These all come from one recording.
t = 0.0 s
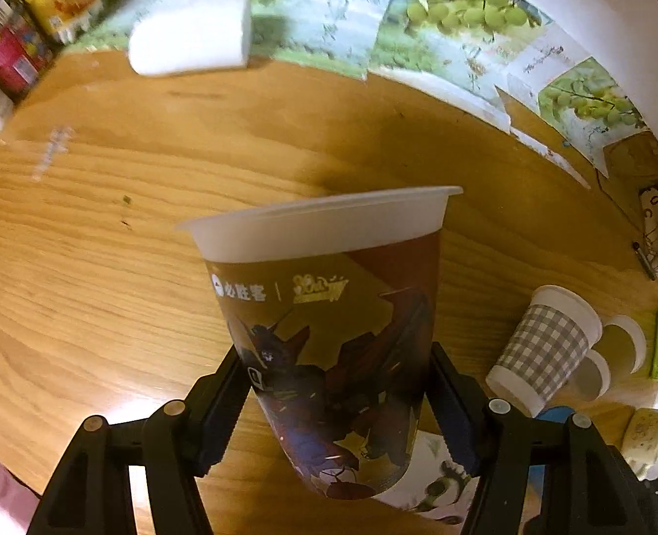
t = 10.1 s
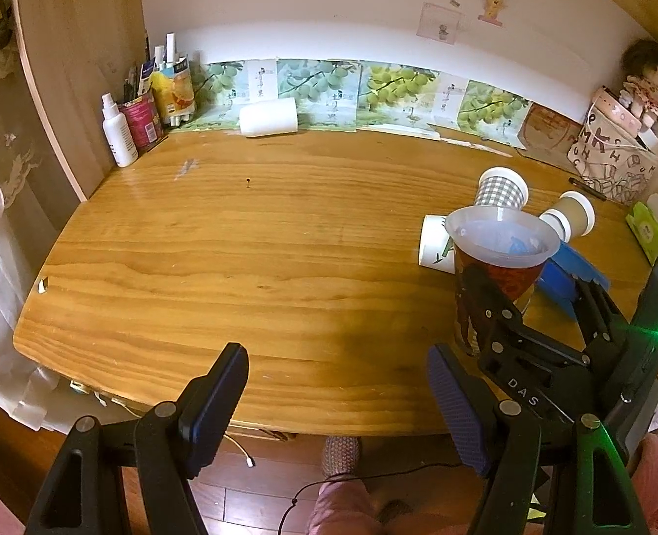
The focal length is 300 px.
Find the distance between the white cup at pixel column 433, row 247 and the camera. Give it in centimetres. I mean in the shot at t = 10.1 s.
about 27.1cm
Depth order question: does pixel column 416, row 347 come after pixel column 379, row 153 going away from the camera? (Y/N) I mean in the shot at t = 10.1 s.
N
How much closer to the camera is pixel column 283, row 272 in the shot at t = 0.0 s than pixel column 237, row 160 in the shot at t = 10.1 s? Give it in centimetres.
35.1cm
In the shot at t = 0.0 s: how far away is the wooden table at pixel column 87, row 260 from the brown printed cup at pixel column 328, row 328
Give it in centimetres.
about 19.7cm
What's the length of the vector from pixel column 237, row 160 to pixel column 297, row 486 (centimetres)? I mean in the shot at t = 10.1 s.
about 88.0cm
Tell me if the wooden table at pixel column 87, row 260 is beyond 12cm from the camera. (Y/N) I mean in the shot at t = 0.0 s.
Y
